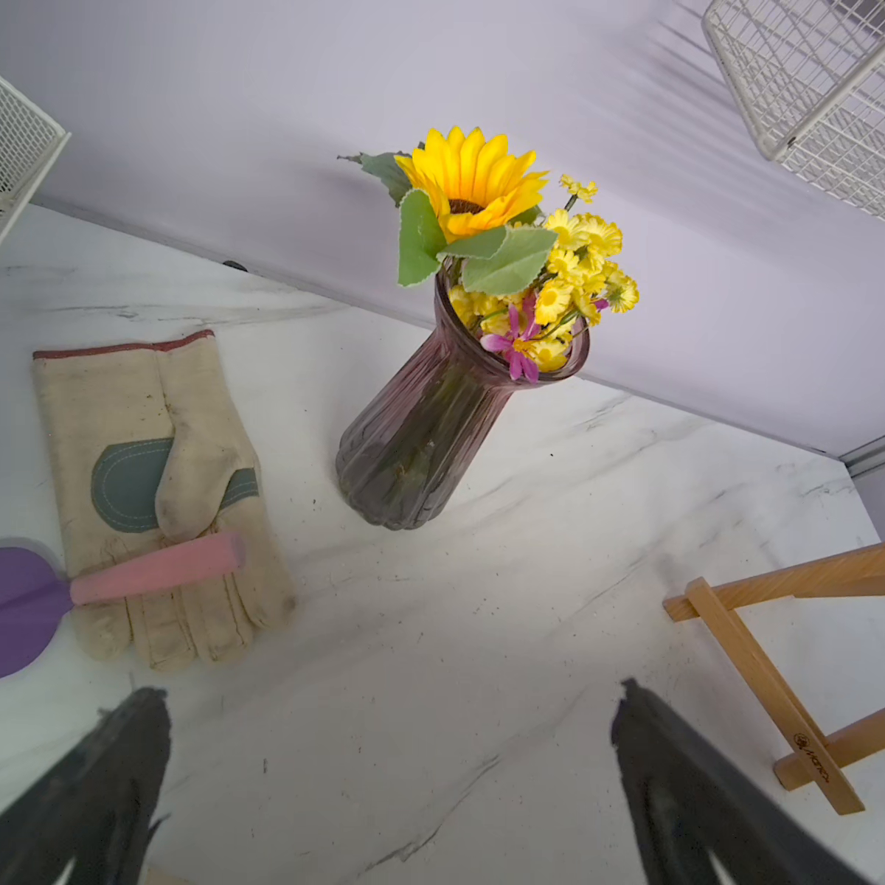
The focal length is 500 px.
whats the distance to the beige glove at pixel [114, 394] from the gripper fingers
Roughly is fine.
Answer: 37 centimeters.
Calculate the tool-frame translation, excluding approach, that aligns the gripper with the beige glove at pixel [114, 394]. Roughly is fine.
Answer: Left 22 centimeters and down 6 centimeters.
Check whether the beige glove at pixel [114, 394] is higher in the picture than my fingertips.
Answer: Yes.
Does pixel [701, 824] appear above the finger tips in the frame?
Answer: No.
